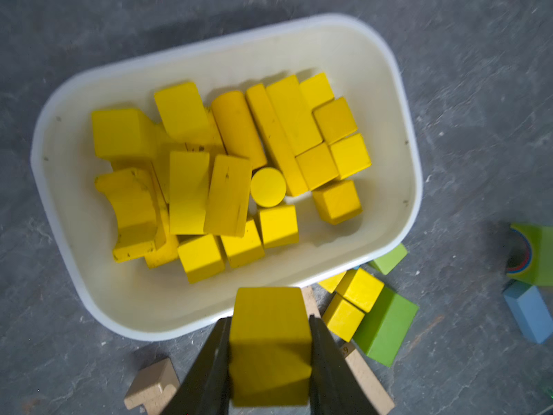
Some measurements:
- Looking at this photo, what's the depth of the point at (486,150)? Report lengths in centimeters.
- The point at (486,150) sits about 26.4 cm away.
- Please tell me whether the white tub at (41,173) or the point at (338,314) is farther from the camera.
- The point at (338,314) is farther.
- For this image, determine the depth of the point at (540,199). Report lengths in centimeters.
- Depth: 28.2 cm.
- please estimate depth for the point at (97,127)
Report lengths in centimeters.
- The camera is 15.1 cm from the point at (97,127).
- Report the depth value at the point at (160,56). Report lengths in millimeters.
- It's roughly 137 mm from the lens.
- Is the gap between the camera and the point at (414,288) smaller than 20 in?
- Yes
